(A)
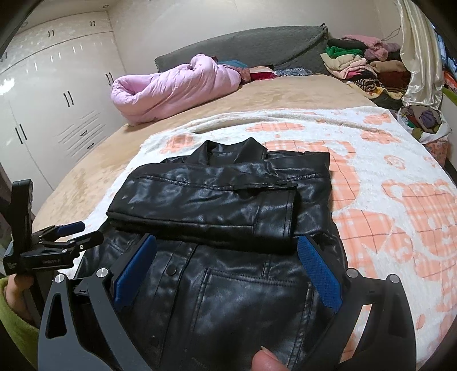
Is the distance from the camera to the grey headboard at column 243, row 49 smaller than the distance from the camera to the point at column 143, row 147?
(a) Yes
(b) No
(b)
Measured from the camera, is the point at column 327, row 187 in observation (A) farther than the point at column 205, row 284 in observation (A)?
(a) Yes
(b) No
(a)
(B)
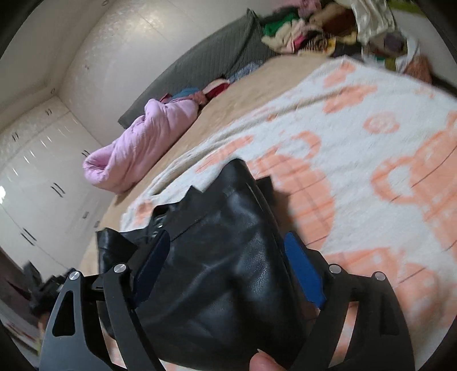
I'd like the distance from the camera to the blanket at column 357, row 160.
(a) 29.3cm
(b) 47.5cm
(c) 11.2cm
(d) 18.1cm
(d)
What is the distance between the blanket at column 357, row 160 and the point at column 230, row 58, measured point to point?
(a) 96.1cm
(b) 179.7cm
(b)
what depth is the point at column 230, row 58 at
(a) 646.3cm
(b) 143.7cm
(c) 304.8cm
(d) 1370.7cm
(b)
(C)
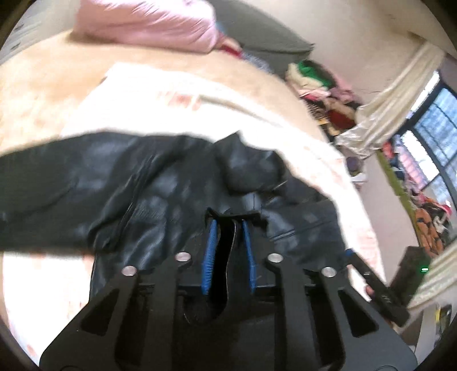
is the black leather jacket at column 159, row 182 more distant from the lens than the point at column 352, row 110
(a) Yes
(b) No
(b)
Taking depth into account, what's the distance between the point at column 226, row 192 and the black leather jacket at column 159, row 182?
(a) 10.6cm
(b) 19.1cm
(a)
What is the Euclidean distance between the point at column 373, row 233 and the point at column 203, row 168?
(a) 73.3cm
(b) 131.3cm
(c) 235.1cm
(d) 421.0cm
(a)
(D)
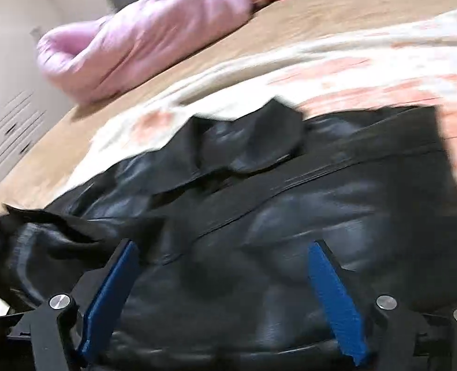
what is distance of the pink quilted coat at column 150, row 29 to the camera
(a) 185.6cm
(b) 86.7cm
(b)
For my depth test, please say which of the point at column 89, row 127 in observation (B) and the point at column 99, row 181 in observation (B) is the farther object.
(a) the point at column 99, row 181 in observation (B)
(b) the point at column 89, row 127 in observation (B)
(b)
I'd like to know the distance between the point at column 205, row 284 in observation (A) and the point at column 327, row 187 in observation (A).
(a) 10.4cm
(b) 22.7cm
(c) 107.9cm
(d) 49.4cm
(b)
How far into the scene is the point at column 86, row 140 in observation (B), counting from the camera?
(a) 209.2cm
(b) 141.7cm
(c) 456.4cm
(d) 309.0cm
(a)
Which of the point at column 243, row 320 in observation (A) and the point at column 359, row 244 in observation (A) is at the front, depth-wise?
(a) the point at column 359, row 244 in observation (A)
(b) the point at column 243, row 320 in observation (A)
(b)
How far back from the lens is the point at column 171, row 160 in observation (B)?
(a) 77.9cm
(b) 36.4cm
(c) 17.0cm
(a)
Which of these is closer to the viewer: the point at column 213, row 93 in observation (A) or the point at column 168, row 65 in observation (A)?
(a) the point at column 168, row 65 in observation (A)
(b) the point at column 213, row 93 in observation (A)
(b)
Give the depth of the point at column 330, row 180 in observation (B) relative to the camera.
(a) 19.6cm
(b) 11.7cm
(a)
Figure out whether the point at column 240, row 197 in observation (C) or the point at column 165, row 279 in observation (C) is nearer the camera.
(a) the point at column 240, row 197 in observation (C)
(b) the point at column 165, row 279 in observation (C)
(b)
